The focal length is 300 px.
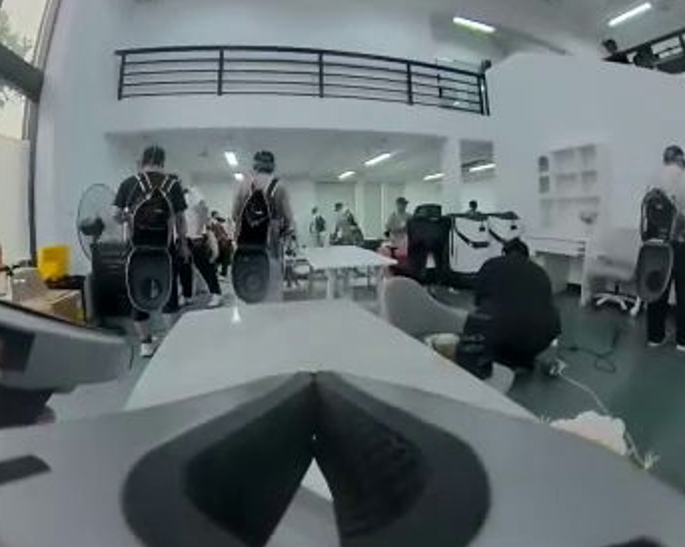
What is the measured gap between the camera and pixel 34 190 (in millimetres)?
2170

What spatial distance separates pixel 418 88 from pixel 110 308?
543.6cm

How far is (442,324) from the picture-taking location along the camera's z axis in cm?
134.3

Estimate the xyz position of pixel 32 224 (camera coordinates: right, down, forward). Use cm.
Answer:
(-322.0, -38.7, 222.6)

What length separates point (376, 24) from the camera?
13.094 feet

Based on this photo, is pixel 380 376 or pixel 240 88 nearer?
pixel 380 376

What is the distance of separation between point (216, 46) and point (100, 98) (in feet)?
5.83

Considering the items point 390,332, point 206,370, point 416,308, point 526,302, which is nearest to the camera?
point 206,370

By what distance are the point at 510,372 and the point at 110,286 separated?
143.84 inches

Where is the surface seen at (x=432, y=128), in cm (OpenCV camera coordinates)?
(143.3, -220.0, 427.9)

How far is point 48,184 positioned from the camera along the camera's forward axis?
87.08 inches

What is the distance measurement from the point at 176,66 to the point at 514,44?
289.75 inches

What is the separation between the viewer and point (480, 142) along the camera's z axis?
15.310ft

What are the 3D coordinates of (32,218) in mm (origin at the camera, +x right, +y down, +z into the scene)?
(-3220, -450, 2216)

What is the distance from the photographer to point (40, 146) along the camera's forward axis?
6.878 feet

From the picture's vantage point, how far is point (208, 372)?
631mm

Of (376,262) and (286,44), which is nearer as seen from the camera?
(376,262)

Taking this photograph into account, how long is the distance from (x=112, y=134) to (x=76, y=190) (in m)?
1.12

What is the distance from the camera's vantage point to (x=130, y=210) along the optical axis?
5.961 ft

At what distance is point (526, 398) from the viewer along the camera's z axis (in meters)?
1.64

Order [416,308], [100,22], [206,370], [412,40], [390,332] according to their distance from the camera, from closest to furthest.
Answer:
1. [206,370]
2. [390,332]
3. [416,308]
4. [100,22]
5. [412,40]

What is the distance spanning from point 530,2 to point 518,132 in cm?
368.7

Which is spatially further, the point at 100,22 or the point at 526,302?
the point at 100,22
